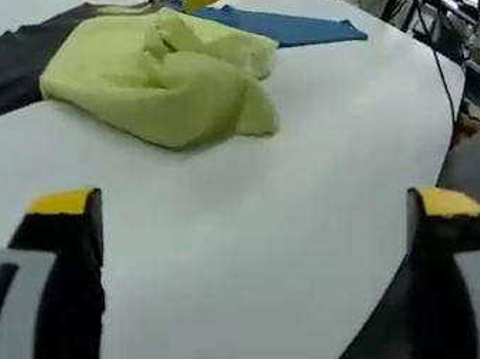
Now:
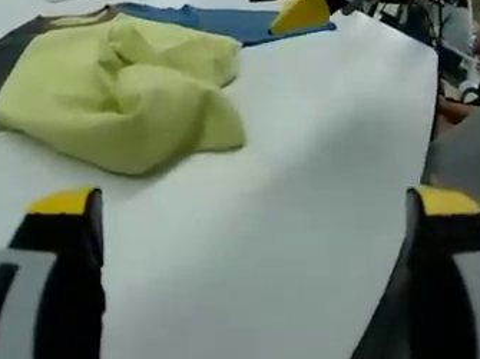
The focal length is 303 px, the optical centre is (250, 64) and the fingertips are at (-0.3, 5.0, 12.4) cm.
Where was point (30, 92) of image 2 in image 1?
[77, 68]
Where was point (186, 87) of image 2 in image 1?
[227, 75]
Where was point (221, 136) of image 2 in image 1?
[255, 122]
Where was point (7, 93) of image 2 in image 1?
[55, 67]
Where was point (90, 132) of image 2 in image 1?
[135, 106]
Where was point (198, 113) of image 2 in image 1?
[236, 99]
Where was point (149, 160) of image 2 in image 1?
[189, 136]
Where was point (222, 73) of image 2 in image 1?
[260, 67]
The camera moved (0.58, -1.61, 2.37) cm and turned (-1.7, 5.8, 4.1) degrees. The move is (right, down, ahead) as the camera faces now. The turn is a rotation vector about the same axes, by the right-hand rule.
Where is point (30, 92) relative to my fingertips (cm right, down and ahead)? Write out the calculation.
Match in image 1: (77, 68)
Lens distortion: too large to triangulate
Depth ≈ 23.3 cm
Right of the camera ≈ -21.1 cm
Down from the camera ≈ 2.7 cm
From the fingertips = (right, down, depth) - fingertips = (-21.1, 2.7, 23.3) - (-0.3, 5.0, 12.4) = (-20.8, -2.3, 10.9) cm
Between the fingers? no
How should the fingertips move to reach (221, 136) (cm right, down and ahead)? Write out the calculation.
Match in image 1: (255, 122)
Lens distortion: small
Corrected for the turn = (255, 122) rotated by (1.7, -5.8, -4.1) degrees = (228, 113)
Shift in y = 113 - 136 = -23 px
Pixels from centre = 113 - 64 = 49 px
Depth = (focal length * move down - pixels from centre * move ahead) / shift = (303 * (-1.61) - 49 * 2.37) / (-23) = (-487.83 - 116.13) / (-23) = -603.96 / (-23) = 26.3 cm
Right of the camera ≈ -2.6 cm
Down from the camera ≈ 6.5 cm
From the fingertips = (right, down, depth) - fingertips = (-2.6, 6.5, 26.3) - (-0.3, 5.0, 12.4) = (-2.3, 1.5, 13.9) cm
Between the fingers? no
